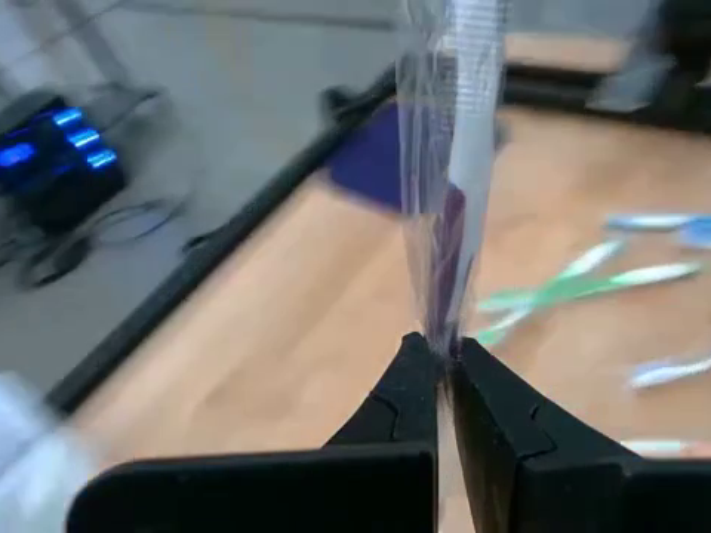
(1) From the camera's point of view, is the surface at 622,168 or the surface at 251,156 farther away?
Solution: surface at 251,156
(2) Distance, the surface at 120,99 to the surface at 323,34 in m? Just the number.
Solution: 1.28
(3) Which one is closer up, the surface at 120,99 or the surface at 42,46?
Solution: surface at 120,99
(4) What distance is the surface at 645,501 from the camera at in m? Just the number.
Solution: 0.03
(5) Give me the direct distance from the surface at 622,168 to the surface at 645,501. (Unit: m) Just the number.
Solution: 0.52
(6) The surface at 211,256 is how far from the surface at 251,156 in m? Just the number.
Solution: 1.93
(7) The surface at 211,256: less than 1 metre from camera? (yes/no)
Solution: yes
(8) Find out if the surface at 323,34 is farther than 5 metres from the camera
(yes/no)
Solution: no
